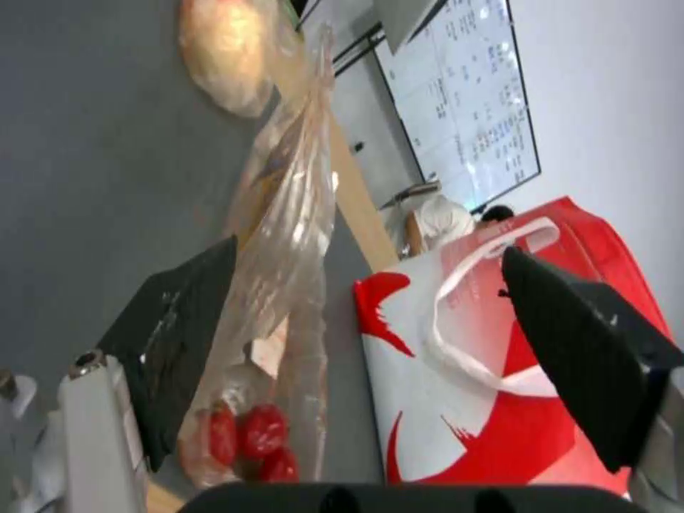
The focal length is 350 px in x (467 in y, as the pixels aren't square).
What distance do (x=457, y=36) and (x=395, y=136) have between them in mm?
821

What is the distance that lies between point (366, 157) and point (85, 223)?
3.251 m

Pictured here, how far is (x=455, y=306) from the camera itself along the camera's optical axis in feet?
1.178

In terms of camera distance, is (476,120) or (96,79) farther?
(476,120)

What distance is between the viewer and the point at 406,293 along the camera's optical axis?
1.390ft

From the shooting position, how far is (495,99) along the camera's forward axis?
2.841 meters

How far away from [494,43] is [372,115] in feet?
3.424

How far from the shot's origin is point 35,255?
5.47 inches

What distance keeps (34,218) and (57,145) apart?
0.107ft

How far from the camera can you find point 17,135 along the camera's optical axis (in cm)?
14.6

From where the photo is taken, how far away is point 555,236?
0.319 metres

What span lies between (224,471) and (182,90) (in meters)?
0.208

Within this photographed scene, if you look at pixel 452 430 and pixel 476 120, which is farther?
pixel 476 120

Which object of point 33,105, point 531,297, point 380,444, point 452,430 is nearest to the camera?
point 531,297

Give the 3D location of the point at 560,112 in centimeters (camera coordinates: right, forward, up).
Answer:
(178.8, 280.9, 87.9)

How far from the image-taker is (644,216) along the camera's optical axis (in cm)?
323.0

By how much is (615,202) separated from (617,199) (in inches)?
1.15

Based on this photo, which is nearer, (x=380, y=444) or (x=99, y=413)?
(x=99, y=413)

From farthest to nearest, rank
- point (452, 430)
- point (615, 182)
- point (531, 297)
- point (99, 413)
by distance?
point (615, 182) → point (452, 430) → point (531, 297) → point (99, 413)

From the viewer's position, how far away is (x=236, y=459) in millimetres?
187

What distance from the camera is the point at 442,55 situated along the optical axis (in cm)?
269.7

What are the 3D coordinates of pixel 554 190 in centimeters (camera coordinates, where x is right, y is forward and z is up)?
(194.7, 314.4, 45.0)

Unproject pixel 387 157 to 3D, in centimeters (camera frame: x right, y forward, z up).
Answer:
(43.7, 333.0, 71.1)
